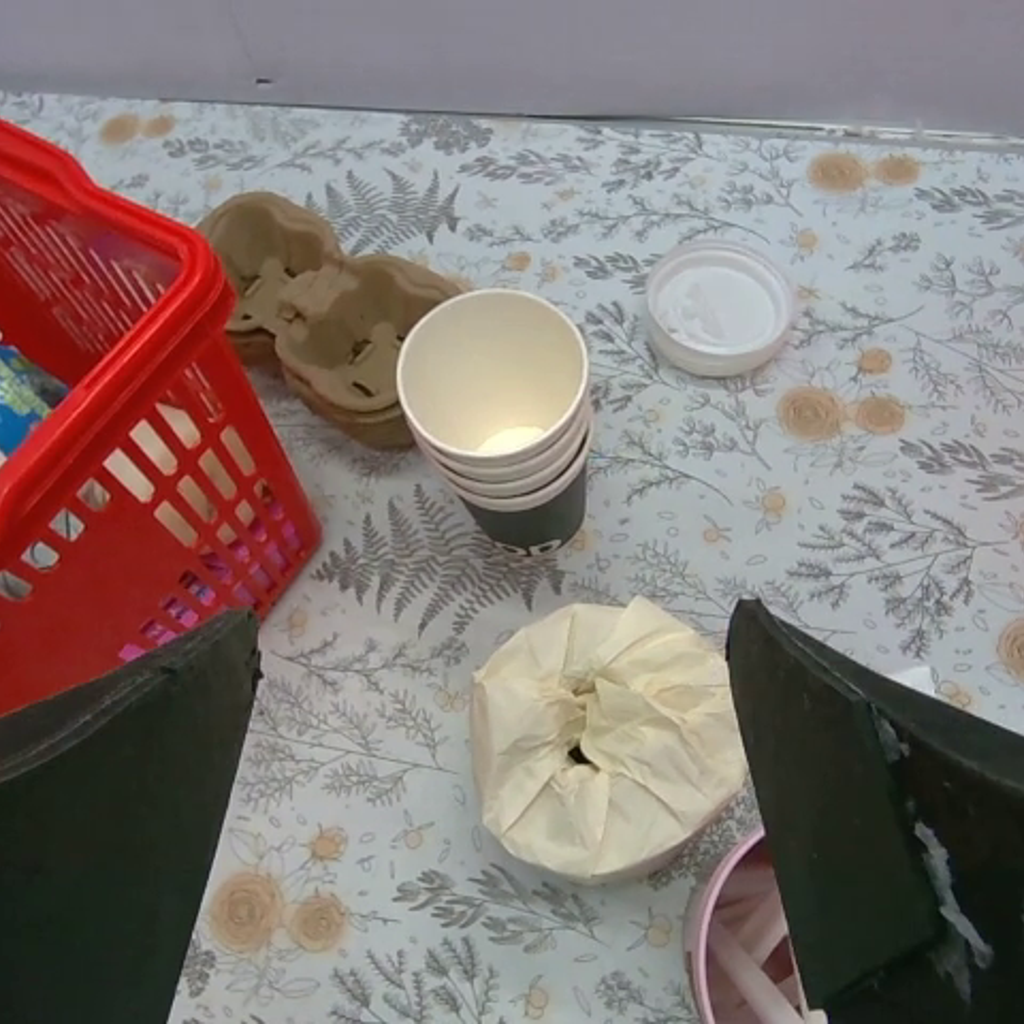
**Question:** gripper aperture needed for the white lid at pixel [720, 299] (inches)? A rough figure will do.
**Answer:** 4

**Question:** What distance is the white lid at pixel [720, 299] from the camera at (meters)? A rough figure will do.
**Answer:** 0.54

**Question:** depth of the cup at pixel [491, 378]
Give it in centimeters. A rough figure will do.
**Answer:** 43

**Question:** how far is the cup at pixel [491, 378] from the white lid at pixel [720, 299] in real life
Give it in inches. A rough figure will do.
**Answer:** 8

